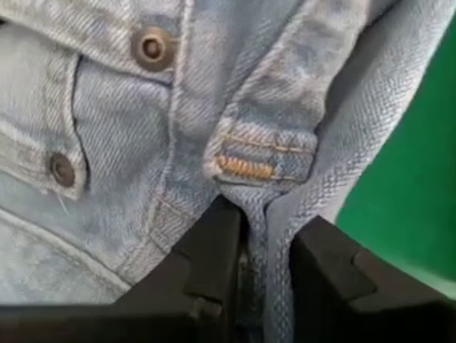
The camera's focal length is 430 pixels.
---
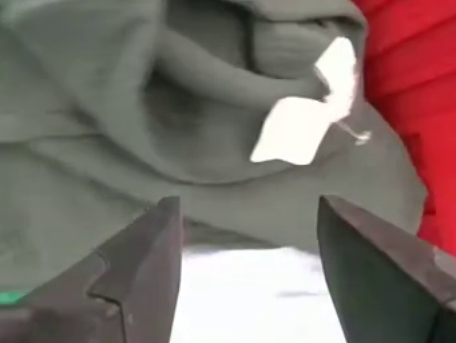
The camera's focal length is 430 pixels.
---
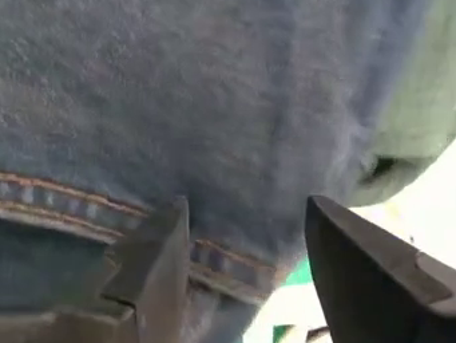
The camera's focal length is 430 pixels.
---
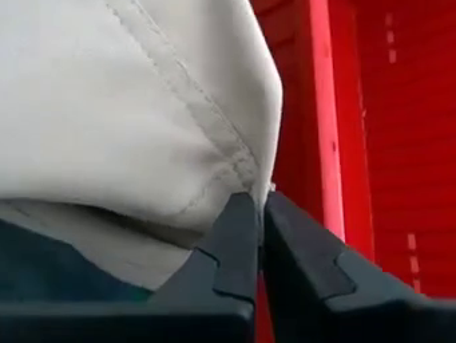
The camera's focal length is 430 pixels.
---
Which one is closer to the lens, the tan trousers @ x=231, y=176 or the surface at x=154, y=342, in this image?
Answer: surface at x=154, y=342
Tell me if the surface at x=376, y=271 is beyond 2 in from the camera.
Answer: Yes
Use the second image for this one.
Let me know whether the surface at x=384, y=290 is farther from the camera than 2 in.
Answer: Yes
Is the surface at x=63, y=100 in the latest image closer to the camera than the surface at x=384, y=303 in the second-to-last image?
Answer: No
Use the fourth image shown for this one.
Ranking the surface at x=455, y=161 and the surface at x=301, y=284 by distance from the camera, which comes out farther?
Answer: surface at x=455, y=161
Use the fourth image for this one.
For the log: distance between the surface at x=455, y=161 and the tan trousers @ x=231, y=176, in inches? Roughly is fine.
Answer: 22
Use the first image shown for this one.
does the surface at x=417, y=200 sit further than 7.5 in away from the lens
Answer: Yes
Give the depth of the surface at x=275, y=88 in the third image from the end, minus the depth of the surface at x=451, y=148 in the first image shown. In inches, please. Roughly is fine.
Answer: -8
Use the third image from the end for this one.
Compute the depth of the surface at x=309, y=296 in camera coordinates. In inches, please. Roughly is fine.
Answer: 11
